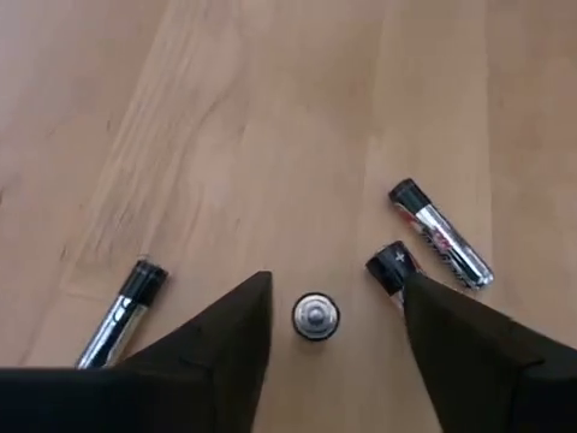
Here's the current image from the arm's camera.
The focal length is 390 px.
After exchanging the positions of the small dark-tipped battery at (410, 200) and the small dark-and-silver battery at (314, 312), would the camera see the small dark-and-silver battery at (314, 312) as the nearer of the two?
No

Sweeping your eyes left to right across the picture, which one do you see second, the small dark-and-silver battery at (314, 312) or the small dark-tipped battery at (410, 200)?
The small dark-tipped battery

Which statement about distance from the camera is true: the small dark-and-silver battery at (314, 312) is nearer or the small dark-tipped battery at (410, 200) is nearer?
The small dark-and-silver battery is nearer

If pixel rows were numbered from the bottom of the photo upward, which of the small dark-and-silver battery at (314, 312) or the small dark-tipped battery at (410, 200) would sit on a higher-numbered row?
The small dark-tipped battery

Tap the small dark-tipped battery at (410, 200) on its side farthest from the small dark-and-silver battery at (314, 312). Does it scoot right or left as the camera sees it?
Left

